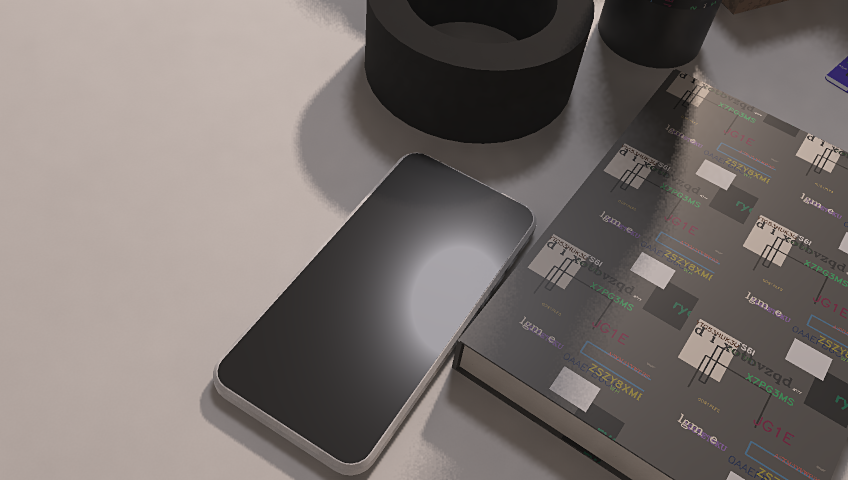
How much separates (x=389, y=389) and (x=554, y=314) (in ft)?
0.235

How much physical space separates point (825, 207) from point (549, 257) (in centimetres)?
13.5

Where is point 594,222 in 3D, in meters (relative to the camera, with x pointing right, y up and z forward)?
(0.074, 0.008, 0.357)

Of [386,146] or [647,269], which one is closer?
[647,269]

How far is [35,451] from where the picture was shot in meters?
0.300

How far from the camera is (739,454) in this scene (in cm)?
29.7

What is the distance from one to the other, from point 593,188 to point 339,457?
0.536 ft

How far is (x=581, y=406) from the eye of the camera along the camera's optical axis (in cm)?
30.3

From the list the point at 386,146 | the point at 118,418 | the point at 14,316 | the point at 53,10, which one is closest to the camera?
the point at 118,418

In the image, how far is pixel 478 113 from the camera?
0.394 m

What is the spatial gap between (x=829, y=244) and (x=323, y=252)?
221mm

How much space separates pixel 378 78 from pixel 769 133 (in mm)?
194

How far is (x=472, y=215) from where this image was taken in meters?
0.372

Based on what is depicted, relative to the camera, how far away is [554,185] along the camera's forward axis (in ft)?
1.307

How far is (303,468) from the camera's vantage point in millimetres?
304

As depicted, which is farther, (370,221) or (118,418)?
(370,221)

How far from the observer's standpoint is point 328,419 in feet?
1.010

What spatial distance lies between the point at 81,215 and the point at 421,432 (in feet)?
0.590

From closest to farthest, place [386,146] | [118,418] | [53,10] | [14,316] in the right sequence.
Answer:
[118,418]
[14,316]
[386,146]
[53,10]

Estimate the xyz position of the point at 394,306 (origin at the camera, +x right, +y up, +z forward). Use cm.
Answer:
(-1.2, -2.8, 34.0)

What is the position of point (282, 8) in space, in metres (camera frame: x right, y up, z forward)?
(-0.079, 0.130, 0.461)

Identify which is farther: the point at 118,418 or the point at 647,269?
the point at 647,269

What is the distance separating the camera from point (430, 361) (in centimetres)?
32.6
